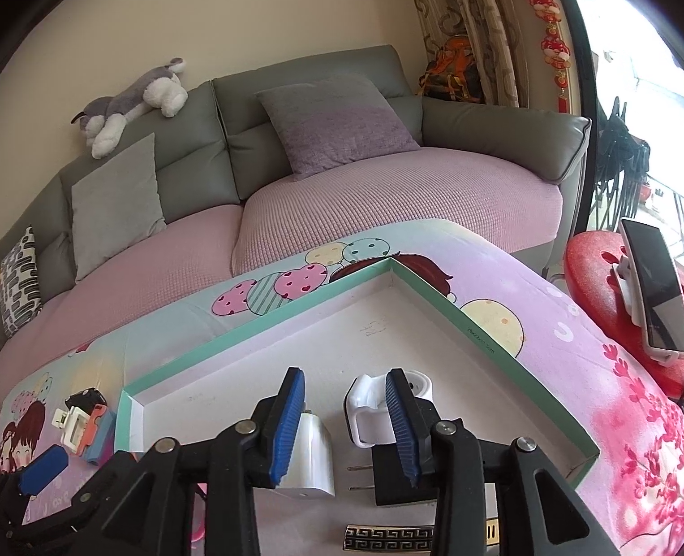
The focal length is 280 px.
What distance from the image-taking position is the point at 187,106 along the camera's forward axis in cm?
75.2

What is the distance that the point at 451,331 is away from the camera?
0.637 ft

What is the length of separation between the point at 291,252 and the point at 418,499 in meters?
0.383

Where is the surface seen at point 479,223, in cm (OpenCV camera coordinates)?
(26.1, -10.9, 47.3)

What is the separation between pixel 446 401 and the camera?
0.157m

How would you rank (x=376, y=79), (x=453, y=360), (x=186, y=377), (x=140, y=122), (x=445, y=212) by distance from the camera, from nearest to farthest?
(x=453, y=360) → (x=186, y=377) → (x=445, y=212) → (x=140, y=122) → (x=376, y=79)

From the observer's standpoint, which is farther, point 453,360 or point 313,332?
point 313,332

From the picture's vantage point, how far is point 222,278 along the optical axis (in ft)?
1.432

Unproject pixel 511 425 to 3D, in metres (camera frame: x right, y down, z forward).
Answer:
(0.106, 0.089, 0.130)

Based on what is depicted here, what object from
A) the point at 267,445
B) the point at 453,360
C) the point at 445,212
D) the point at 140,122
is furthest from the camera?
the point at 140,122

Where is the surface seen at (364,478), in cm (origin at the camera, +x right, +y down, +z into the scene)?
(1.3, 11.5, 12.8)

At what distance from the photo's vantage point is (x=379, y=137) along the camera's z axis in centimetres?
74.7

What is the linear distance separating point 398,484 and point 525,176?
2.282 feet

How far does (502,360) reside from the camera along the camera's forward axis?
15.0 cm

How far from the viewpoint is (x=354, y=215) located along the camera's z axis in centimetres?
45.2

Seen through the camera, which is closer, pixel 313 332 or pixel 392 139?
pixel 313 332

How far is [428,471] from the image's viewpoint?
5.6 centimetres

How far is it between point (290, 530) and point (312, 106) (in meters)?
0.906

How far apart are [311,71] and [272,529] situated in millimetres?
1155

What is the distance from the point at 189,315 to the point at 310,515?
27.2cm

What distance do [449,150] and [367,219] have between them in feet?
1.697

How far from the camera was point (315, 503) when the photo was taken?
0.393 ft
